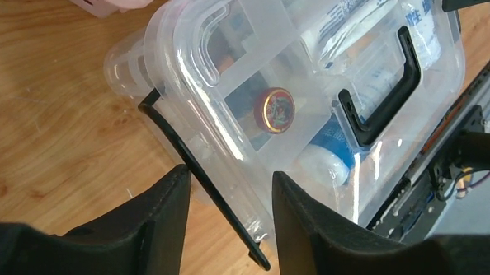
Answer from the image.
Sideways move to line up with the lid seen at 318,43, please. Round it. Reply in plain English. Seen from the wrist camera, the lid seen at 318,43 is offset from the fingertips by 4 cm to the right.
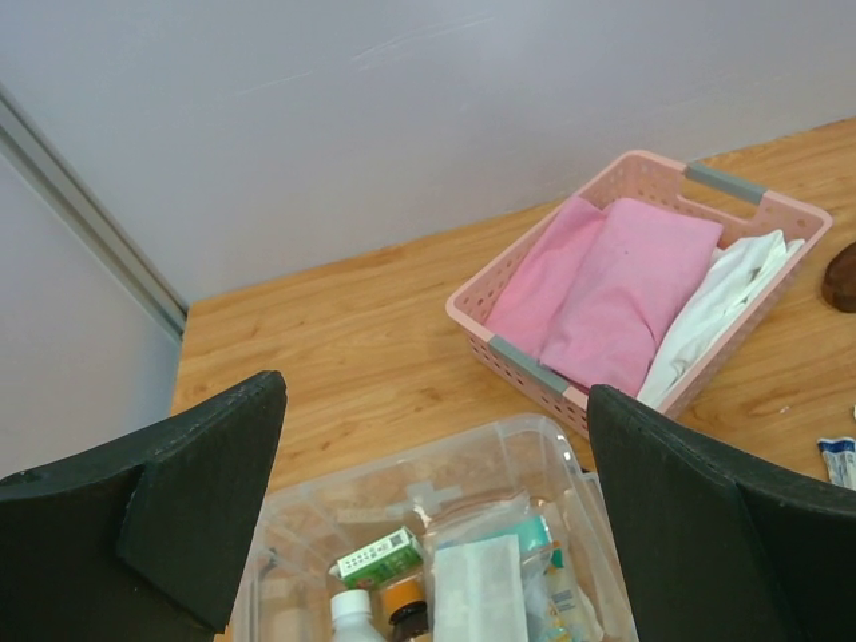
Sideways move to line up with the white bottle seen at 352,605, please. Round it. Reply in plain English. Seen from the wrist camera, the white bottle seen at 352,605 is offset from the fingertips by 6 cm to the left.
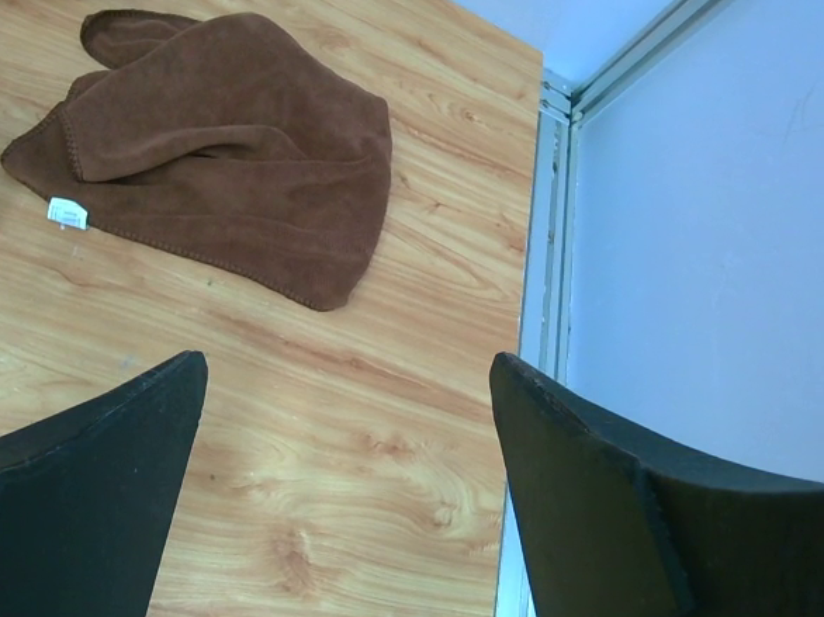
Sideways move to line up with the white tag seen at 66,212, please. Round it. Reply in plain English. Seen from the wrist camera, the white tag seen at 66,212 is offset from the fingertips by 20 cm to the left.
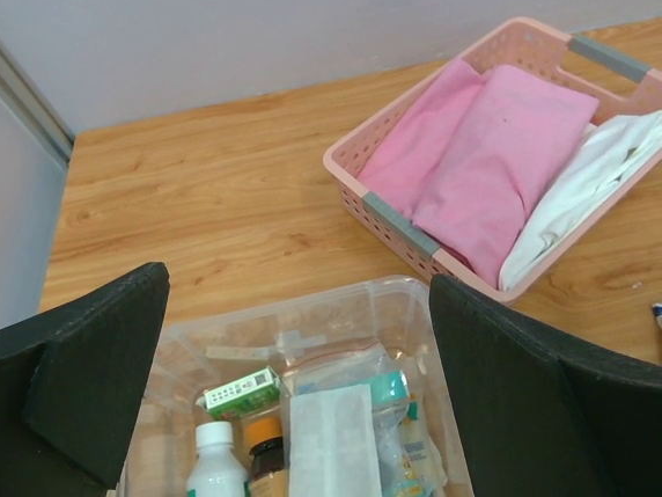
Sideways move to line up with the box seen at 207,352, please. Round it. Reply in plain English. Seen from the wrist camera, the box seen at 207,352 is offset from the fingertips by 7 cm to the left.
